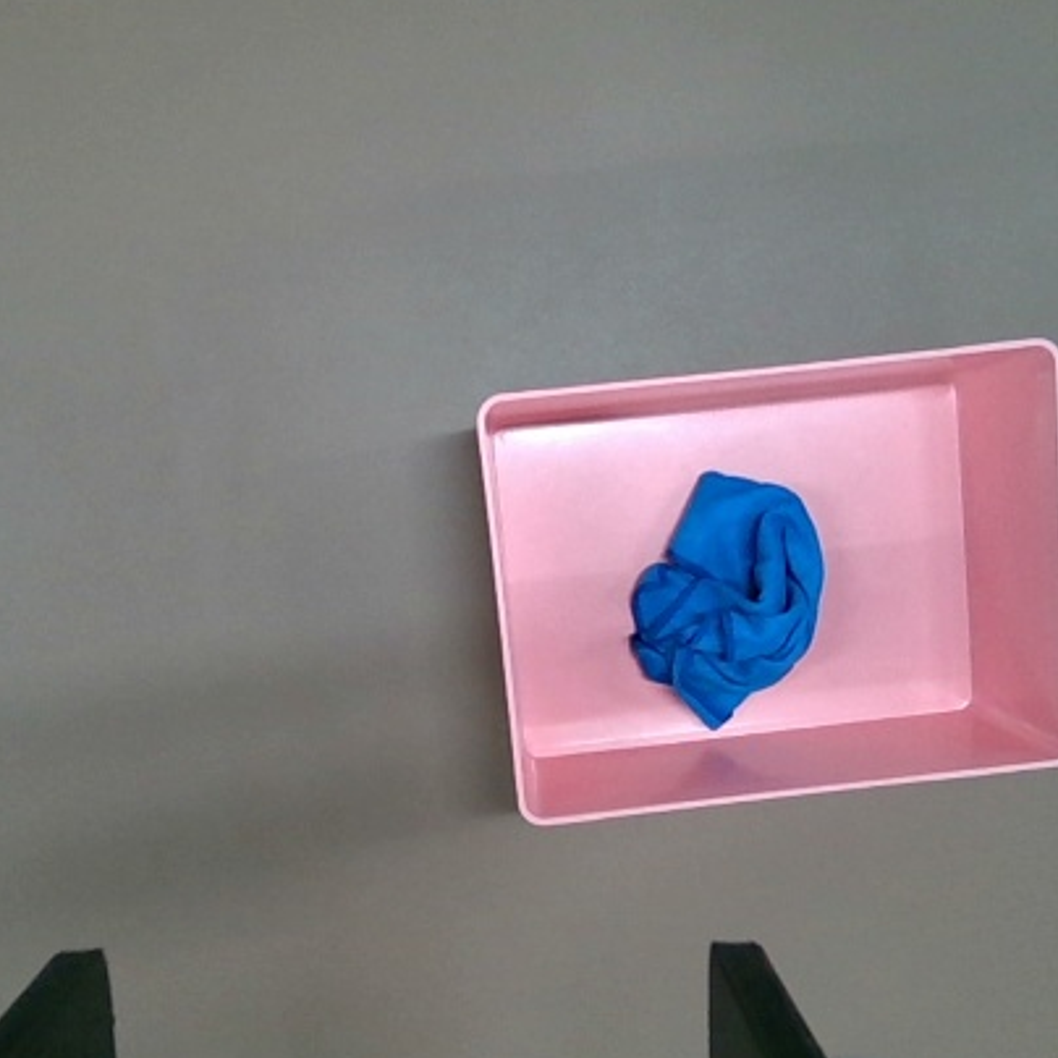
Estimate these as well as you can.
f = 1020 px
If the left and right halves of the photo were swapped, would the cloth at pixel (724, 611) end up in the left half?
yes
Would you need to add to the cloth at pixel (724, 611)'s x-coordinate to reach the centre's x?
no
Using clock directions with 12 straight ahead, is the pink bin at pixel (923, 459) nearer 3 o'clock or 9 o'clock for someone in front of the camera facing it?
9 o'clock
